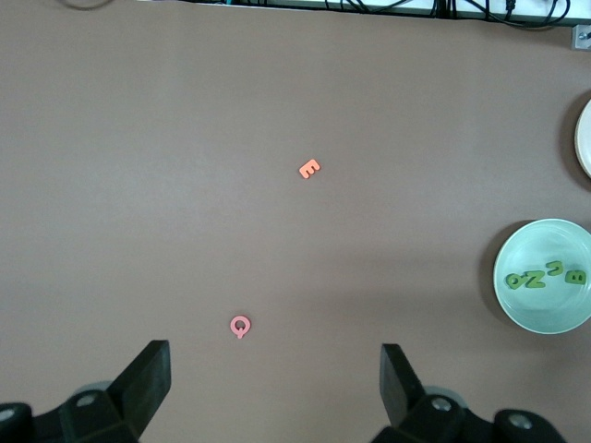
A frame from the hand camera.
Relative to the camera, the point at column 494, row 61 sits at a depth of 24.4 in.
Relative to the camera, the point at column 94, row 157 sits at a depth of 23.6 in.
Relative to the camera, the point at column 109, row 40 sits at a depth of 23.4 in.
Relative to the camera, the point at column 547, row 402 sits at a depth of 25.0 in.
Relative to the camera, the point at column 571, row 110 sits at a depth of 24.7 in.
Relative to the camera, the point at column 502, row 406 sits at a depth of 24.9 in.
